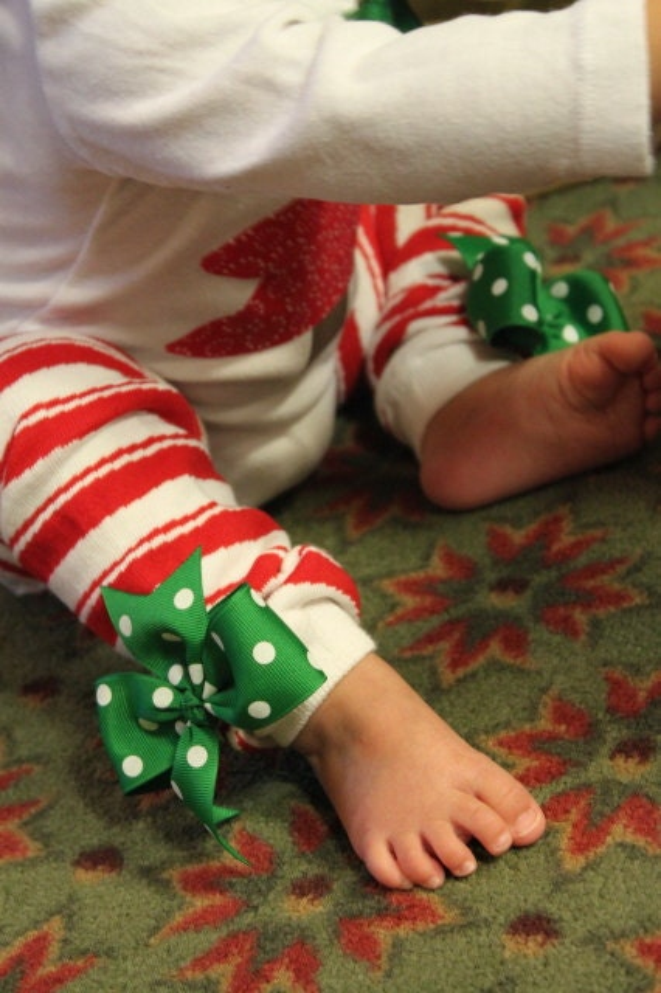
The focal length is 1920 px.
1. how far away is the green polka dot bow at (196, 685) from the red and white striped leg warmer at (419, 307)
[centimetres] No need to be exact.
23 cm.
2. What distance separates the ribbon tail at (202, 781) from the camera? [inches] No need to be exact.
23 in.
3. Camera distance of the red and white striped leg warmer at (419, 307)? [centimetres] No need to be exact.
78 cm.
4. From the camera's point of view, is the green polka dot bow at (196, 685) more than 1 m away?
No.
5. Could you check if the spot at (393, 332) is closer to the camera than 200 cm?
Yes.
